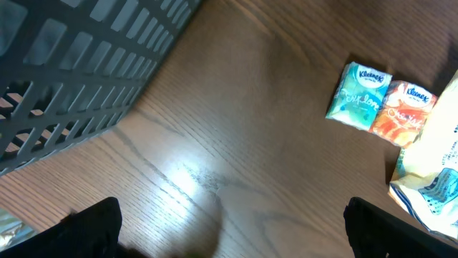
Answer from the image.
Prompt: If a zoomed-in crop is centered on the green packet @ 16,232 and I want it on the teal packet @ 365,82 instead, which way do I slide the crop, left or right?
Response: right

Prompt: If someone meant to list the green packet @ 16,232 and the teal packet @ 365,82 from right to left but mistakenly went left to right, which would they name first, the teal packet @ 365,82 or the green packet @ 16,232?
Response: the green packet

